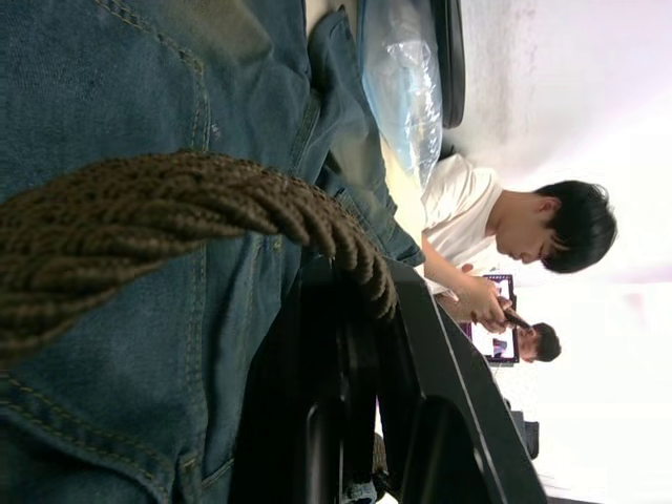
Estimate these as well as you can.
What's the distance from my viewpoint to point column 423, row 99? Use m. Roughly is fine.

0.50 m

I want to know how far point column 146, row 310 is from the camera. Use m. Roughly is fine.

0.15 m

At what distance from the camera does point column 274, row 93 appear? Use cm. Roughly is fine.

25 cm

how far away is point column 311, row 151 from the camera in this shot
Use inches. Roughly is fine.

11 in

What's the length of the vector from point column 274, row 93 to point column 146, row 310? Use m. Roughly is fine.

0.15 m

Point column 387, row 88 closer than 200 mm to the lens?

no

